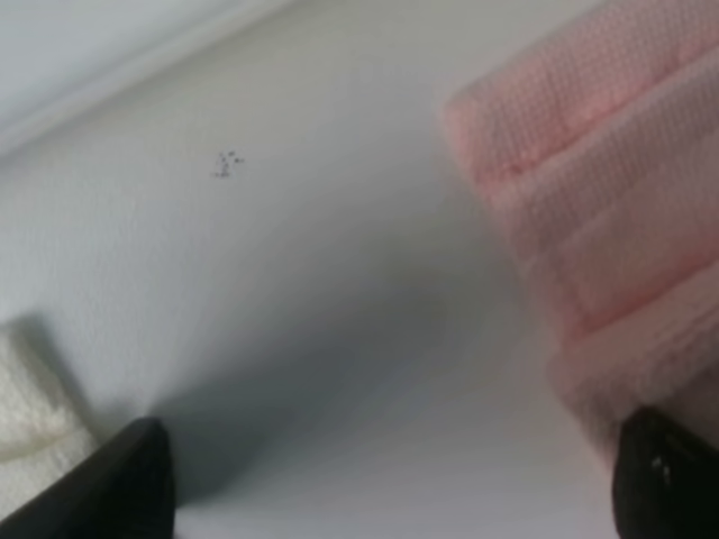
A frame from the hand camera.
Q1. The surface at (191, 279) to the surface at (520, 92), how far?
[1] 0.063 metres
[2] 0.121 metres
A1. [1] 0.063 metres

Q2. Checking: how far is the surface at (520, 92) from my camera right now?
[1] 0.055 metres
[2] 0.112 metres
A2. [2] 0.112 metres

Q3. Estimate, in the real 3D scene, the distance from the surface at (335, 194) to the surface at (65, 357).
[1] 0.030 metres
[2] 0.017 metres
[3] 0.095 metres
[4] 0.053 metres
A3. [4] 0.053 metres

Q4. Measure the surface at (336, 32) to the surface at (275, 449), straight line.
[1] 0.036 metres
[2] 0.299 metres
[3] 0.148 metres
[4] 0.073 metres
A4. [4] 0.073 metres

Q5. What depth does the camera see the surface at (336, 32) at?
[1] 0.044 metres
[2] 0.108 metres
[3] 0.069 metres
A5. [2] 0.108 metres

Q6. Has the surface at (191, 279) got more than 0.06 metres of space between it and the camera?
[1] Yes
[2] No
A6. [1] Yes

